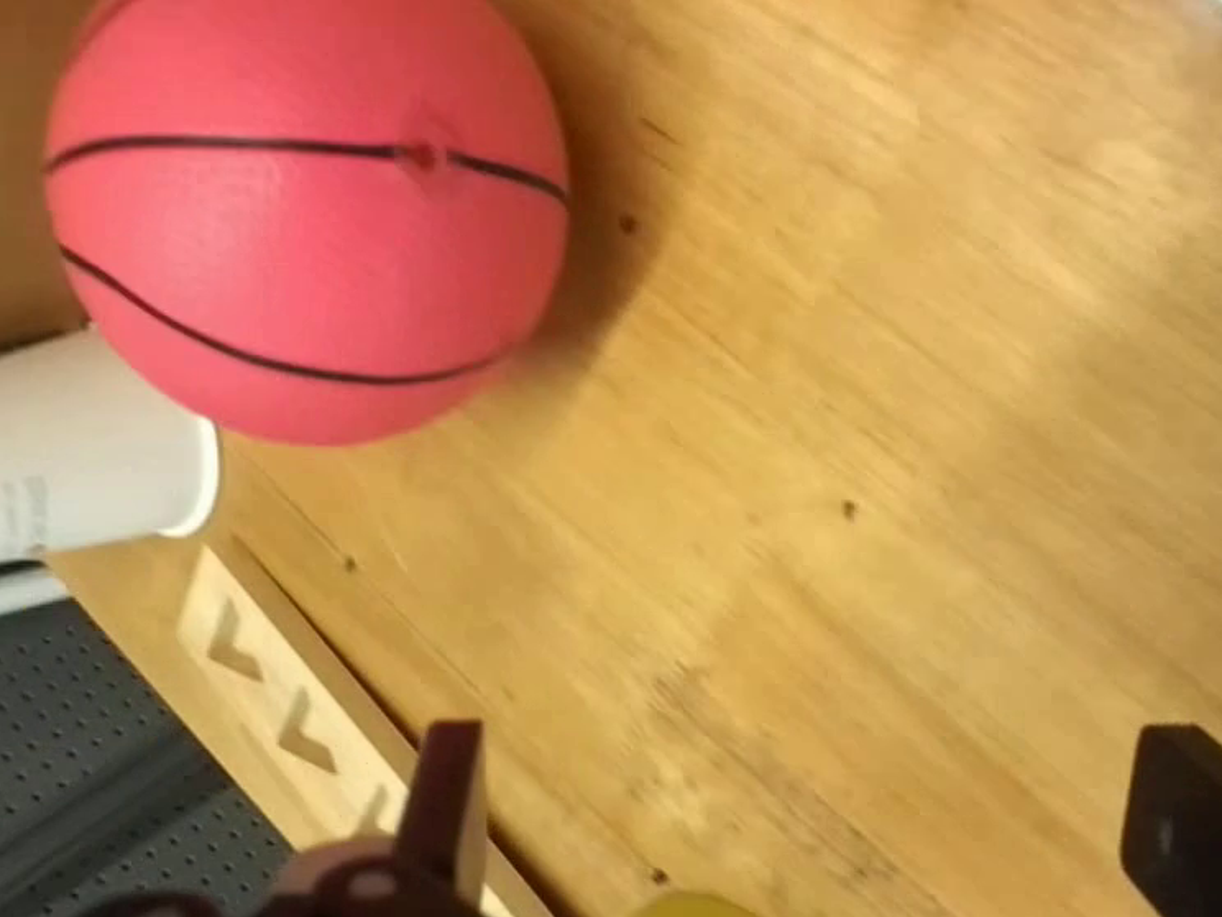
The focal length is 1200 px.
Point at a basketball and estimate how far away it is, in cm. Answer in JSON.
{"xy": [311, 186], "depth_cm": 23.1}
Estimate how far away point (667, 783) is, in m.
0.363
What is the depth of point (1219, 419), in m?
0.237
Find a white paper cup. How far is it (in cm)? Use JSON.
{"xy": [20, 457], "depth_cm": 39.8}
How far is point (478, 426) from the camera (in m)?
0.363
